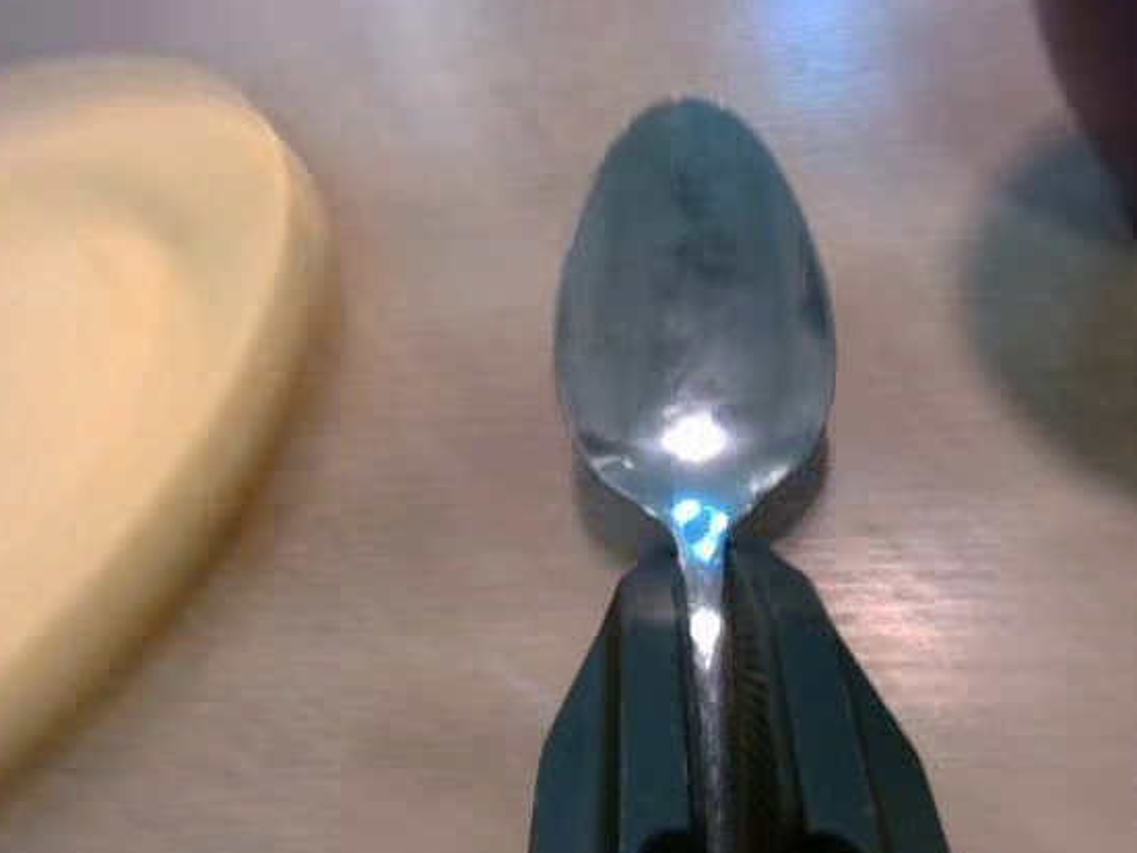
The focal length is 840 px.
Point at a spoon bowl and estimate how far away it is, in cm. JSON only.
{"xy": [700, 308], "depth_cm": 11.4}
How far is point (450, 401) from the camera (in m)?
0.14
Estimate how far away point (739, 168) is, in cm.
12.3
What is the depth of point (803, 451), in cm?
10.8
